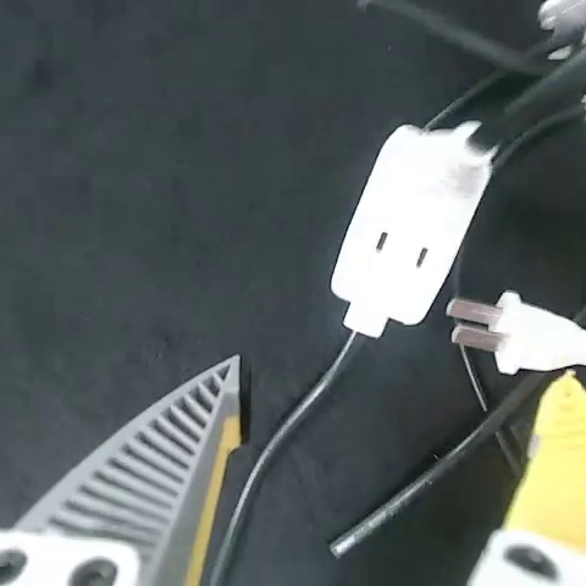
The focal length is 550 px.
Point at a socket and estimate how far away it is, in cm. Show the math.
Location: (403, 232)
Edges: (359, 201), (459, 245)
Apparent span = √((459 - 359)² + (245 - 201)²) = 109 px
Physical span ≈ 3.0 cm
Distance = focal length × physical span / apparent span = 550 × 3.0 / 109 = 15.1 cm
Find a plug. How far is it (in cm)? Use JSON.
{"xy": [532, 340], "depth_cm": 16.1}
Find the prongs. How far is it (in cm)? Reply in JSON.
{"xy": [477, 338], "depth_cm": 16.3}
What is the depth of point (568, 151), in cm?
16.9
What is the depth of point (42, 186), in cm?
18.3
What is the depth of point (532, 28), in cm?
16.8
